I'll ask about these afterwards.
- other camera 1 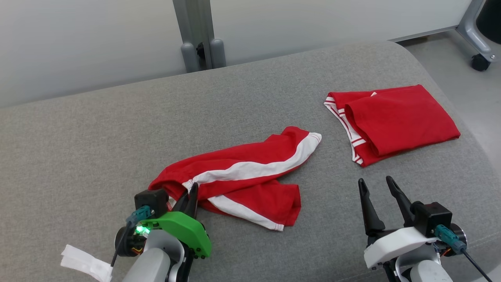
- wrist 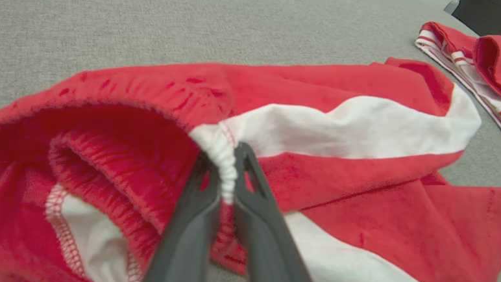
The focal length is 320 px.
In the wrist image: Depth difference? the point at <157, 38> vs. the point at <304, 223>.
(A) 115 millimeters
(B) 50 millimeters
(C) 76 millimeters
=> (C)
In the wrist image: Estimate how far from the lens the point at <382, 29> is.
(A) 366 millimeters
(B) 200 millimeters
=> (A)
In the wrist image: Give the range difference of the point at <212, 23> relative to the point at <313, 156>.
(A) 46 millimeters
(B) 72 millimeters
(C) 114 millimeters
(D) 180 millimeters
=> (C)
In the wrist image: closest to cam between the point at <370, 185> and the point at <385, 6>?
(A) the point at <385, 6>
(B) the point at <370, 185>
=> (B)
